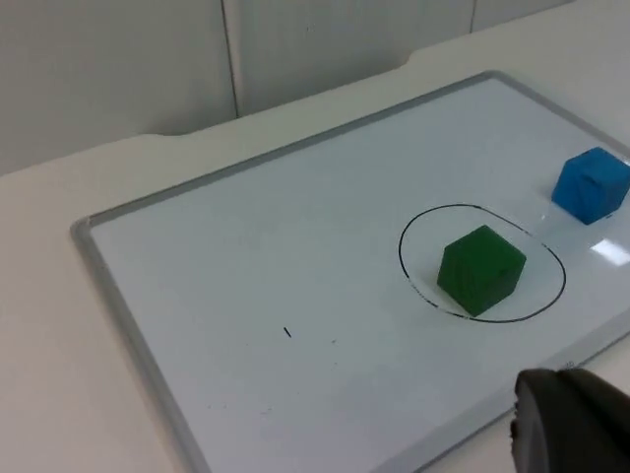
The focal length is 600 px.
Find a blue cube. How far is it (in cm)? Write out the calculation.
Location: (591, 186)
Opposite edges: (573, 215), (611, 154)
Span in pixels = √((611 − 573)² + (215 − 154)²) = 72 px
True span ≈ 7.1 cm
Distance from the camera = focal length × true span / span in pixels = 600 × 7.1 / 72 = 59.2 cm
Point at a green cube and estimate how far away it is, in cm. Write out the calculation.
Location: (481, 270)
Opposite edges: (453, 297), (505, 240)
Span in pixels = √((505 − 453)² + (297 − 240)²) = 77 px
True span ≈ 6.7 cm
Distance from the camera = focal length × true span / span in pixels = 600 × 6.7 / 77 = 52.2 cm
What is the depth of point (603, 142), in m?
0.724
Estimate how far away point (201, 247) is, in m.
0.596
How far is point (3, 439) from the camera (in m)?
0.453
